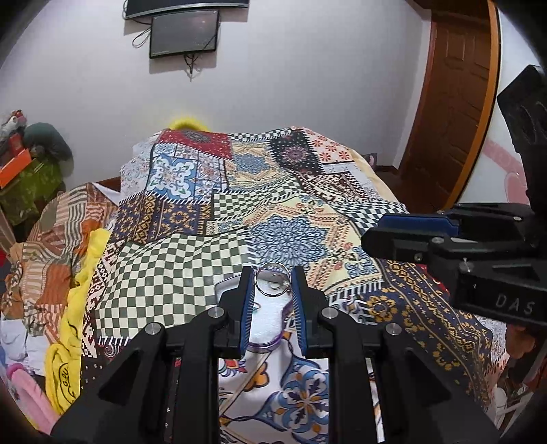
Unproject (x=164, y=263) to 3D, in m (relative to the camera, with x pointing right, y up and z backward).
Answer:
(-0.161, -0.064, -0.276)

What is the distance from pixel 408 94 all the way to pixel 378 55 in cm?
56.3

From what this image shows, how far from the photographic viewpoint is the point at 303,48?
1042mm

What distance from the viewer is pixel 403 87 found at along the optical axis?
1411mm

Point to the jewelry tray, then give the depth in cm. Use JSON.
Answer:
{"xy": [270, 328], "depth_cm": 20.7}

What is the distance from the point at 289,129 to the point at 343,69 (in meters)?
0.998

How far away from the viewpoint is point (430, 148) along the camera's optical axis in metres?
1.493

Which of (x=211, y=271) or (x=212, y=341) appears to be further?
(x=211, y=271)

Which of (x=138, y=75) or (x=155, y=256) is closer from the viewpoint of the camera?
(x=155, y=256)

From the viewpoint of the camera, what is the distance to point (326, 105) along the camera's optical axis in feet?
4.553

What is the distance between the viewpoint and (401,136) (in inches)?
70.85

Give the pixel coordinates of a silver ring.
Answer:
[272, 278]

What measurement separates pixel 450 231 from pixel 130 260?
390mm

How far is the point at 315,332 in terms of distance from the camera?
0.073 metres

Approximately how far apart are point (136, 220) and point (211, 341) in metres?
0.412

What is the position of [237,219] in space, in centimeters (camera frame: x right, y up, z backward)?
(-7.3, 0.2, -41.3)

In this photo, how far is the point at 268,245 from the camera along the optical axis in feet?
1.066

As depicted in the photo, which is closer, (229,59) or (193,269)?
(193,269)

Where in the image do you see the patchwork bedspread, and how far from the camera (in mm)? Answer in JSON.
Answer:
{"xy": [191, 269], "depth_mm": 281}

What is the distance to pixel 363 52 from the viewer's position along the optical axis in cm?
113.0
